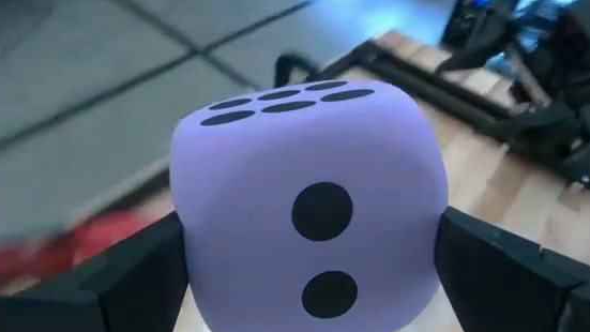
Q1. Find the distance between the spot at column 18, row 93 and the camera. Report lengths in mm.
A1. About 1911 mm from the camera.

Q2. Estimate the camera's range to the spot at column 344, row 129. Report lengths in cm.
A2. About 9.0 cm.

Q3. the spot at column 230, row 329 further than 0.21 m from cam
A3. no

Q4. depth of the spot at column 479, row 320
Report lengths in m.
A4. 0.084 m or so.

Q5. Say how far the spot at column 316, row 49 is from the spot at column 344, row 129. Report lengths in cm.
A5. I get 241.2 cm.

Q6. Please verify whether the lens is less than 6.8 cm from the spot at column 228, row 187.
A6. no

